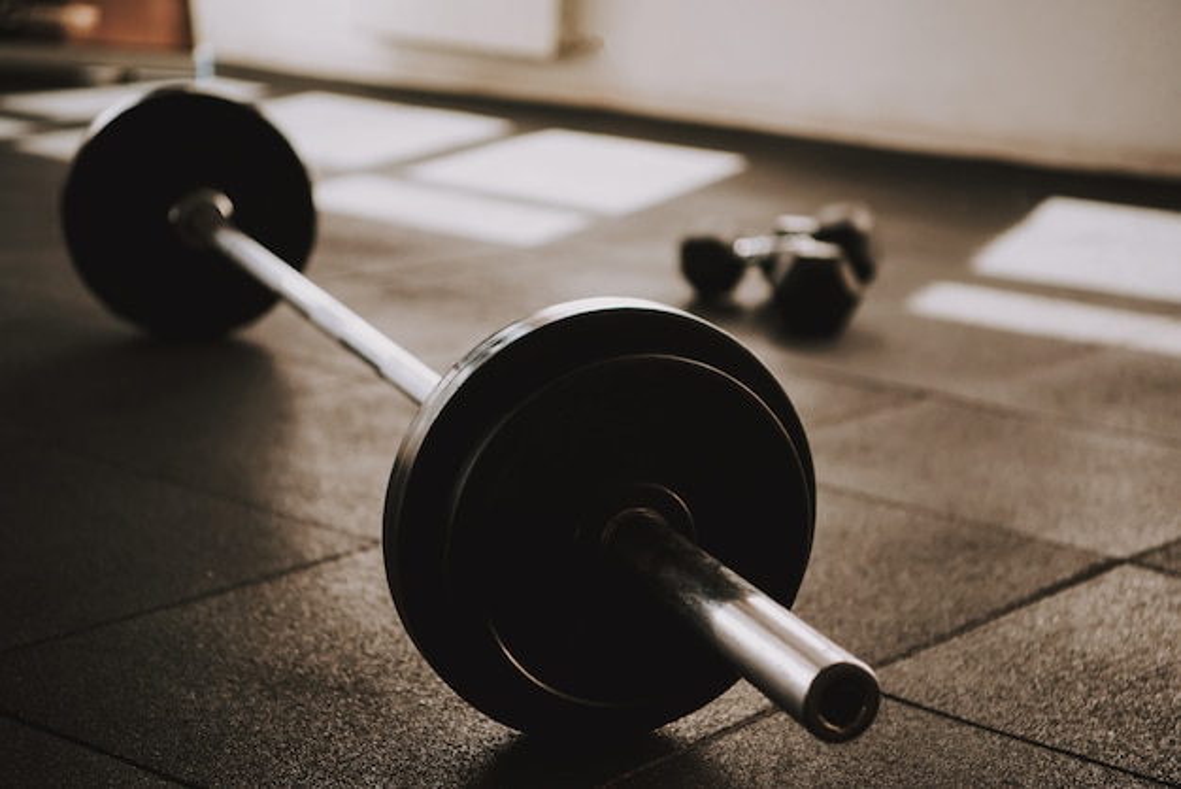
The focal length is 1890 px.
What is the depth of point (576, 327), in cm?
122.2
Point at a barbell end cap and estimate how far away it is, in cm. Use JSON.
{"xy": [842, 701], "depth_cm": 110.4}
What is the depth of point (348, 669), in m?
1.439
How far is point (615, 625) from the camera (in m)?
1.261
